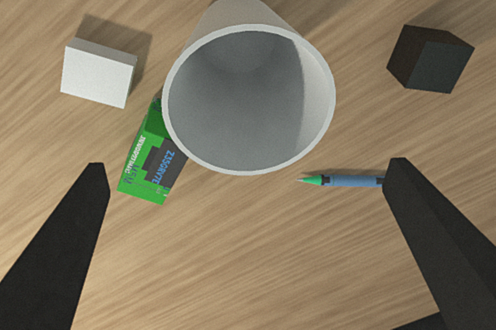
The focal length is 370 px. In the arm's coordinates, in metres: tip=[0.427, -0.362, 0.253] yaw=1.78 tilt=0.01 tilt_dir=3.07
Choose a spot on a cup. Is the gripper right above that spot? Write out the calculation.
Cup: at (247, 90)
Going straight down, the gripper lands at: (231, 29)
Gap right in the picture ≈ 0.011 m
Gap up in the picture ≈ -0.037 m
Picture right, in the arm's axes = (cos(yaw), sin(yaw)) = (cos(1.78), sin(1.78)) = (-0.208, 0.978)
Picture up, in the arm's axes = (-sin(yaw), cos(yaw)) = (-0.978, -0.208)
Move = gap right * picture right + gap up * picture up = 0.011 * (-0.208, 0.978) + (-0.037) * (-0.978, -0.208) = (0.034, 0.018) m
Target = tip + move = (0.427, -0.362) + (0.034, 0.018) = (0.461, -0.344) m
Length of the move = sqrt(0.034^2 + 0.018^2) = 0.038 m
Lined up (within 0.02 m)? 0.038 >= 0.02, so no
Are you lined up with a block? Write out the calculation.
Block: at (97, 72)
Going straight down, the gripper lands at: (231, 29)
Gap right in the picture ≈ -0.096 m
Gap up in the picture ≈ -0.026 m
Picture right, in the arm's axes = (cos(yaw), sin(yaw)) = (cos(1.78), sin(1.78)) = (-0.208, 0.978)
Picture up, in the arm's axes = (-sin(yaw), cos(yaw)) = (-0.978, -0.208)
Move = gap right * picture right + gap up * picture up = -0.096 * (-0.208, 0.978) + (-0.026) * (-0.978, -0.208) = (0.045, -0.088) m
Target = tip + move = (0.427, -0.362) + (0.045, -0.088) = (0.472, -0.450) m
Length of the move = sqrt(0.045^2 + (-0.088)^2) = 0.099 m
Lined up (within 0.02 m)? 0.099 >= 0.02, so no
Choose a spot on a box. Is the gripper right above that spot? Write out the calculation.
Box: at (152, 159)
Going straight down, the gripper lands at: (231, 29)
Gap right in the picture ≈ -0.059 m
Gap up in the picture ≈ -0.081 m
Picture right, in the arm's axes = (cos(yaw), sin(yaw)) = (cos(1.78), sin(1.78)) = (-0.208, 0.978)
Picture up, in the arm's axes = (-sin(yaw), cos(yaw)) = (-0.978, -0.208)
Move = gap right * picture right + gap up * picture up = -0.059 * (-0.208, 0.978) + (-0.081) * (-0.978, -0.208) = (0.091, -0.041) m
Target = tip + move = (0.427, -0.362) + (0.091, -0.041) = (0.518, -0.403) m
Length of the move = sqrt(0.091^2 + (-0.041)^2) = 0.100 m
Lined up (within 0.02 m)? 0.100 >= 0.02, so no
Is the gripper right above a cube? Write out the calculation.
Cube: at (429, 59)
Going straight down, the gripper lands at: (231, 29)
Gap right in the picture ≈ 0.132 m
Gap up in the picture ≈ -0.012 m
Picture right, in the arm's axes = (cos(yaw), sin(yaw)) = (cos(1.78), sin(1.78)) = (-0.208, 0.978)
Picture up, in the arm's axes = (-sin(yaw), cos(yaw)) = (-0.978, -0.208)
Move = gap right * picture right + gap up * picture up = 0.132 * (-0.208, 0.978) + (-0.012) * (-0.978, -0.208) = (-0.016, 0.132) m
Target = tip + move = (0.427, -0.362) + (-0.016, 0.132) = (0.411, -0.230) m
Length of the move = sqrt((-0.016)^2 + 0.132^2) = 0.133 m
Lined up (within 0.02 m)? 0.133 >= 0.02, so no
